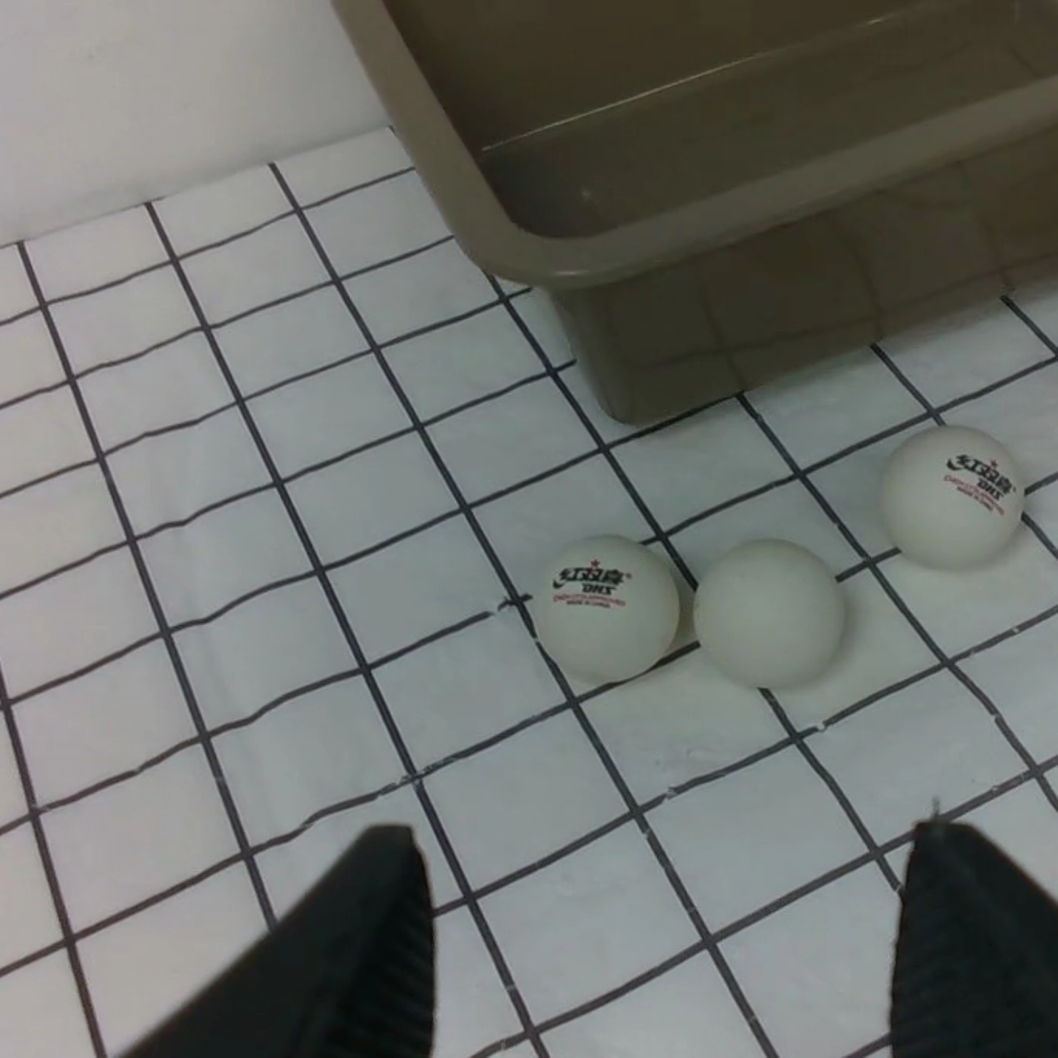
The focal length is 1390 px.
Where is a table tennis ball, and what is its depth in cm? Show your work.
Location: (953, 484)
Edges: (953, 427), (953, 569)
Apparent size = 569 − 427 = 142 px
Physical size ≈ 3.9 cm
Distance from the camera = focal length × physical size / apparent size = 1390 × 3.9 / 142 = 38.2 cm
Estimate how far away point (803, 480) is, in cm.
42.1
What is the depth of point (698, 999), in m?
0.33
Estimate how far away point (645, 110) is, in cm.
52.9
